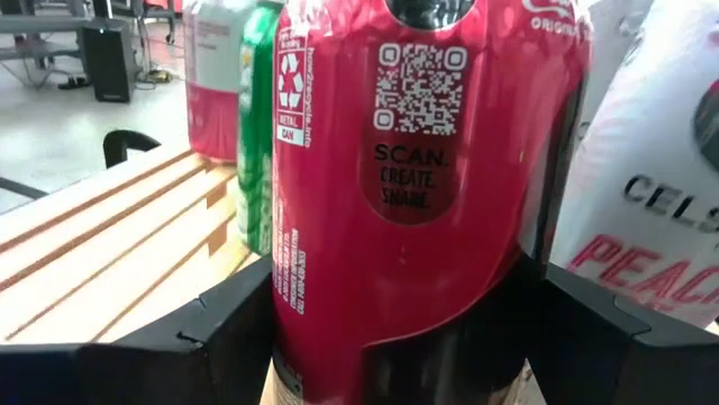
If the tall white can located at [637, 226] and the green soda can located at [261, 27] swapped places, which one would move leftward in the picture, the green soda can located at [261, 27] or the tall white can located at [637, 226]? The tall white can
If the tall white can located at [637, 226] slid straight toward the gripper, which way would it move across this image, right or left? Left
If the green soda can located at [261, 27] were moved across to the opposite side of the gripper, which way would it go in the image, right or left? Right
